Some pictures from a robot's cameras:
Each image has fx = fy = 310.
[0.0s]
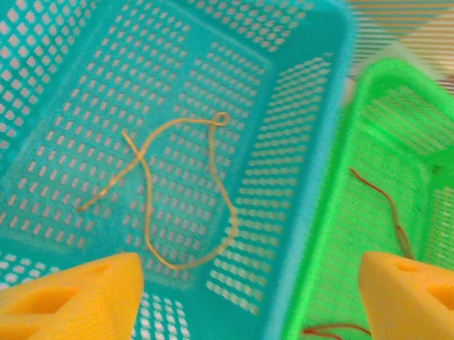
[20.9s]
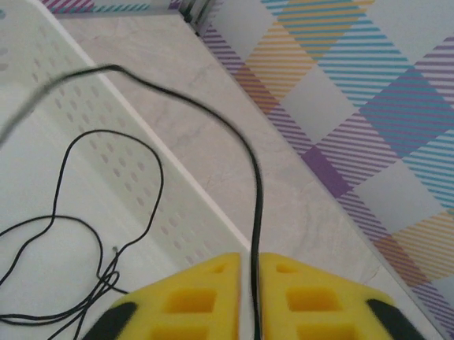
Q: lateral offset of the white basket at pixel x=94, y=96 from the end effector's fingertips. Left 10.9 cm.
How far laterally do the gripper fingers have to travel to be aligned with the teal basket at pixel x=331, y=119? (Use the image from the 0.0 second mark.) Right 7.3 cm.
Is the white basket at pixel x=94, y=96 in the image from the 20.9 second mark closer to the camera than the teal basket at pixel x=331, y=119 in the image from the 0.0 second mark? Yes.
